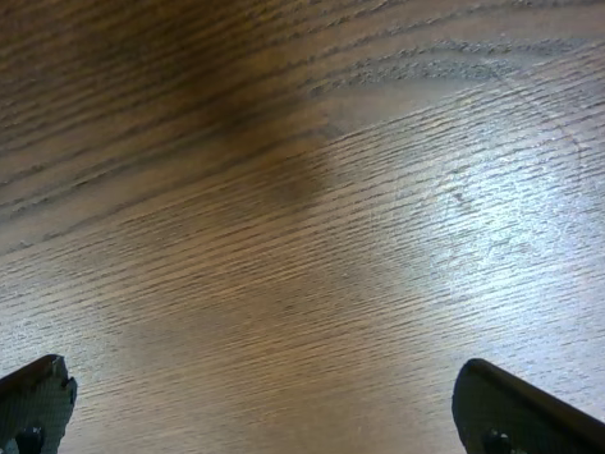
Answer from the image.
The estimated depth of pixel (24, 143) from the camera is 11.1 cm.
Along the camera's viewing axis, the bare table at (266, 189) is 12.5 cm out.
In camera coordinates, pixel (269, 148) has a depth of 11.9 cm.
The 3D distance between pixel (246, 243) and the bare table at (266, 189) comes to 2.0 cm.
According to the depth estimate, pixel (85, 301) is 13.9 cm from the camera.
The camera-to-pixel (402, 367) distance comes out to 16.9 cm.
